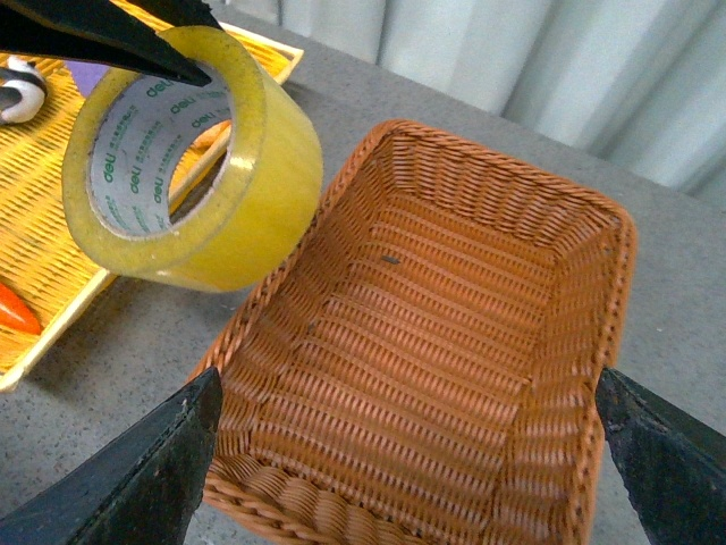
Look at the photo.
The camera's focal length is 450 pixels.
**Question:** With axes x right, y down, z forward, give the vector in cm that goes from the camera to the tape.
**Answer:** [-10.9, -7.4, 21.7]

